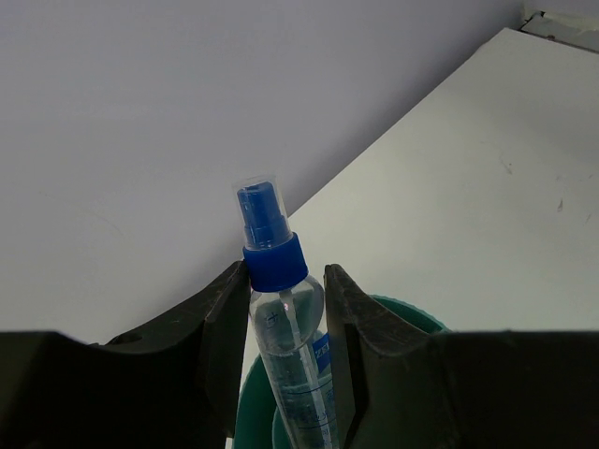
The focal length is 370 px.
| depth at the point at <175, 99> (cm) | 29 |
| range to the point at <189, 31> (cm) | 27 |
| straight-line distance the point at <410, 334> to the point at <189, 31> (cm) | 28 |
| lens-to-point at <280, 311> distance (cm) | 13 |
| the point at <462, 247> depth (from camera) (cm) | 29 |
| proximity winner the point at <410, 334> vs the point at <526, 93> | point at <410, 334> |
